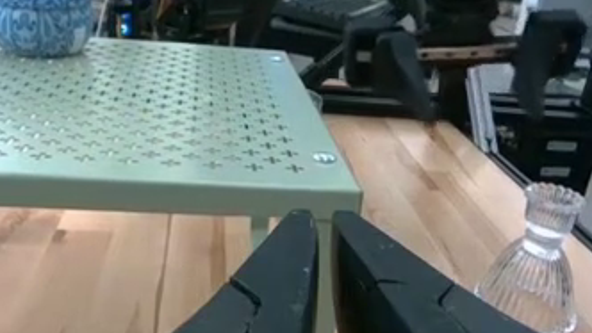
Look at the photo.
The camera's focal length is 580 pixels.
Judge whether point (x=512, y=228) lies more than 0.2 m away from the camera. Yes.
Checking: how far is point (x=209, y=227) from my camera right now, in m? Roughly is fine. 0.40 m.
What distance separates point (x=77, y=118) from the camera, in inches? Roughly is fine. 10 in.
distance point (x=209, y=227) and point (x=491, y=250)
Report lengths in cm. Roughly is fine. 20 cm.
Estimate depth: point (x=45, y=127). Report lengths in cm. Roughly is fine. 25 cm.
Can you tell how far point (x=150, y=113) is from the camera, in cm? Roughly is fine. 27 cm.
